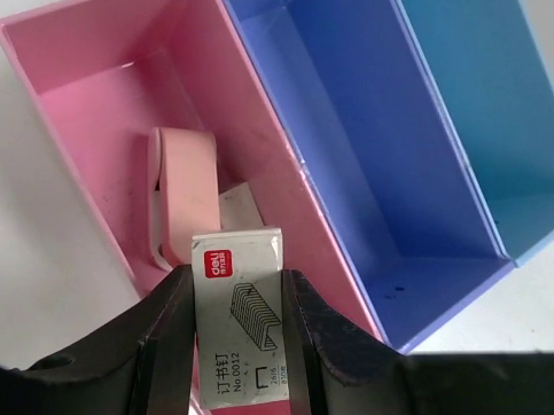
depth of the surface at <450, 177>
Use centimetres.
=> 21.1 centimetres
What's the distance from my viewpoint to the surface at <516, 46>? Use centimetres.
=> 23.5 centimetres
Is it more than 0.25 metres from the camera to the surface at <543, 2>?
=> Yep
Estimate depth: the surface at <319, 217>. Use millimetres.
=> 172 millimetres
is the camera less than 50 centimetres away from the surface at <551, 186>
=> Yep
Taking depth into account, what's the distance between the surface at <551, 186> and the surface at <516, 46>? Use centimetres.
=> 7.8 centimetres
